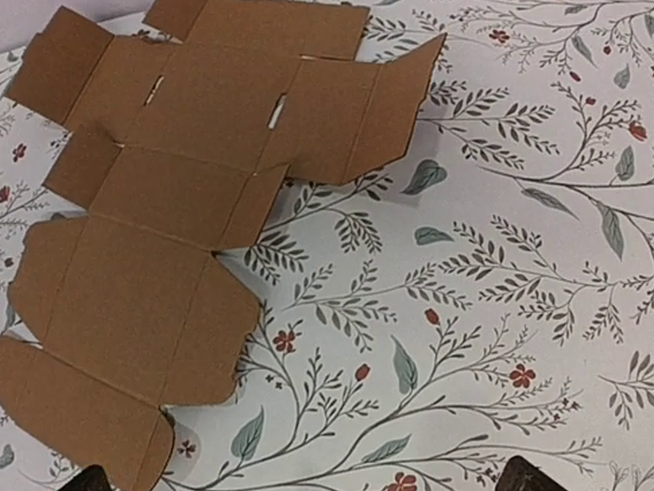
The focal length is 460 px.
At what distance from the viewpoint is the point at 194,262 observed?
0.906ft

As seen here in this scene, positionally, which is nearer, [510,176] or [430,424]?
[430,424]

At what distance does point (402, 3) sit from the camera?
33.5 cm

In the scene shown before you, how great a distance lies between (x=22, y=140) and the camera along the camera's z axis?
1.089 feet

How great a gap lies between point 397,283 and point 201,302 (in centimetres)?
11.6

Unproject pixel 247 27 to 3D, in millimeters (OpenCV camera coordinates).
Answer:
(-62, -176, 339)

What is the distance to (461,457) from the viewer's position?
0.23 m

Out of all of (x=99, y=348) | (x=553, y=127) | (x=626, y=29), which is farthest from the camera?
(x=626, y=29)

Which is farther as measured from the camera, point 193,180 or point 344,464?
point 193,180

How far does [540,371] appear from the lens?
239 mm

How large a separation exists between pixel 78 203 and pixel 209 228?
0.10 meters

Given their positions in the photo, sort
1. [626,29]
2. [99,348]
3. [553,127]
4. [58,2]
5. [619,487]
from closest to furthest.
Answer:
[619,487] → [99,348] → [553,127] → [626,29] → [58,2]

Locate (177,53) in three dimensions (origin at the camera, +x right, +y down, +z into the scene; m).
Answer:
(-0.120, -0.157, 0.338)

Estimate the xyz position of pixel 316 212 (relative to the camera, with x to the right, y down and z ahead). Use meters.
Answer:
(-0.007, -0.020, 0.283)

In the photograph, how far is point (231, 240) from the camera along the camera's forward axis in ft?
0.91

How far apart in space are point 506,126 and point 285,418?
23.4 centimetres

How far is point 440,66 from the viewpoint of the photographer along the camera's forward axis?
31.1 centimetres

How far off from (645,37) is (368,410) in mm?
382

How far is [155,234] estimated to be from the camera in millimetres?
286

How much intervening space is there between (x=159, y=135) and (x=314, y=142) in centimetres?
11.5

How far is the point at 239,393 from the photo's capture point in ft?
0.83

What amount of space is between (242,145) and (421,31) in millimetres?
164

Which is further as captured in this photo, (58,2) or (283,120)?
(58,2)
